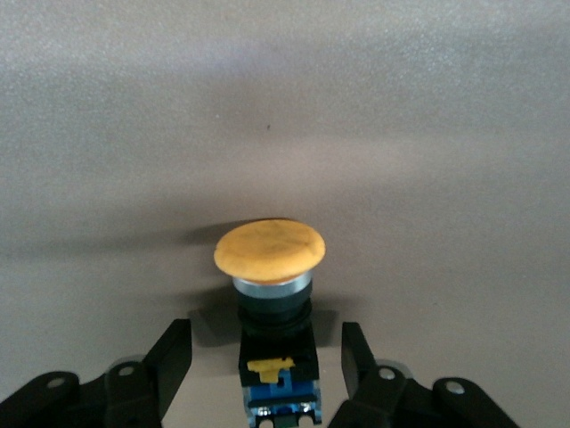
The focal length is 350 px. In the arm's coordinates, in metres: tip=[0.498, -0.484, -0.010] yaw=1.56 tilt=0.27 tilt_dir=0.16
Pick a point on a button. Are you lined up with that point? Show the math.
Button: at (268, 268)
Going straight down, the gripper lands at: (266, 348)
Error right in the image ≈ 0.003 m
Error up in the image ≈ 0.063 m
Image right, in the arm's axes = (cos(yaw), sin(yaw)) = (cos(1.56), sin(1.56)) = (0.011, 1.000)
Image up, in the arm's axes = (-sin(yaw), cos(yaw)) = (-1.000, 0.011)
Move = error right · image right + error up · image up = 0.003 · (0.011, 1.000) + 0.063 · (-1.000, 0.011) = (-0.063, 0.004) m
Target = tip + move = (0.498, -0.484) + (-0.063, 0.004) = (0.435, -0.480) m
Length of the move = √((-0.063)² + 0.004²) = 0.063 m
Lined up (within 0.02 m)? 0.063 ≥ 0.02, so no
